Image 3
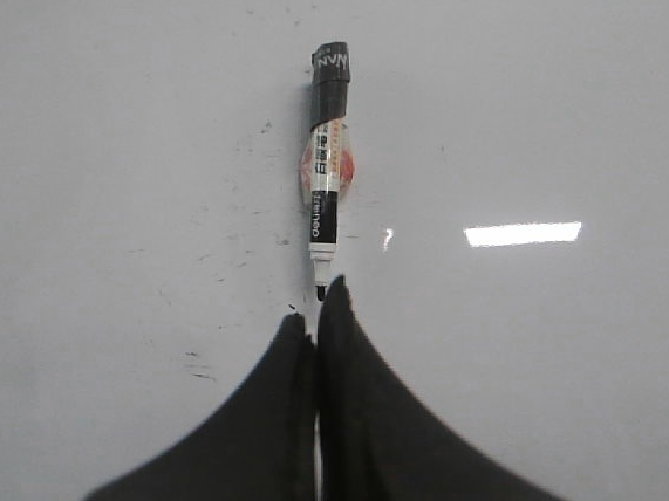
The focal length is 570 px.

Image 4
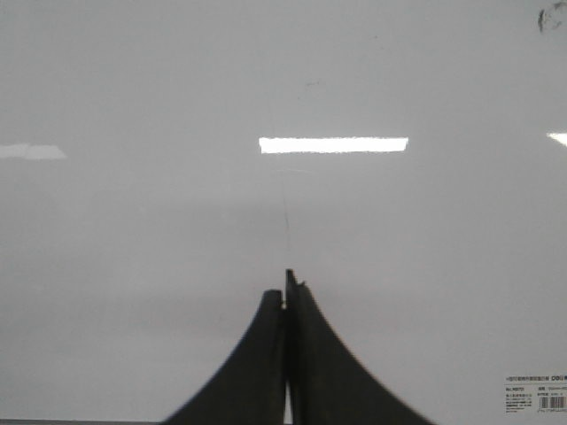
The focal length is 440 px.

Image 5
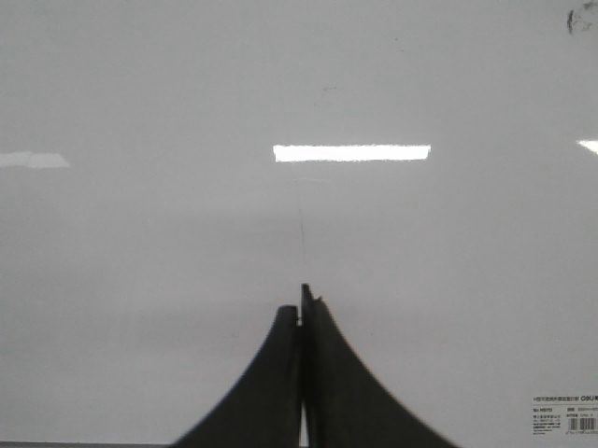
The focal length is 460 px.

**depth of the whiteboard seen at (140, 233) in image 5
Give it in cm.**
31.3

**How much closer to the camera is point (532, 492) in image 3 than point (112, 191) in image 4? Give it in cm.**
24.8

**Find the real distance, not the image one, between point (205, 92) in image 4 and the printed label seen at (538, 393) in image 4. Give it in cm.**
31.5

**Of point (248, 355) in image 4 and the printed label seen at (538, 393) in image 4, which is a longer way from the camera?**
printed label seen at (538, 393) in image 4

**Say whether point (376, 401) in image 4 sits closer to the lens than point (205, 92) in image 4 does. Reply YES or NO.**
YES

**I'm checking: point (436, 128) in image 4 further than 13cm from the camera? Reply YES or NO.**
YES

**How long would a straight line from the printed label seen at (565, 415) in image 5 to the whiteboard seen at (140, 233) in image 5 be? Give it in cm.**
31.1

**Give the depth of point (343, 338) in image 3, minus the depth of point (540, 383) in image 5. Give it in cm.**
-20.4

